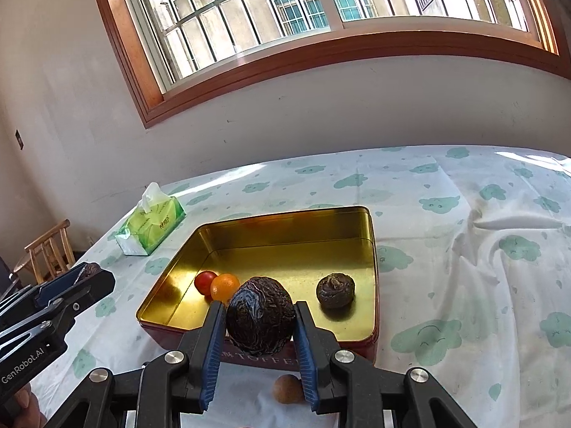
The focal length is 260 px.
Q: If the large orange at <226, 284> stays put, does the dark round fruit at <260, 317> need a nudge closer to the camera or farther from the camera to meet it? Format: JSON
A: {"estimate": "farther"}
Q: Is the dark round fruit at <260, 317> thinner than 7 centimetres across? Format: JSON
A: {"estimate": true}
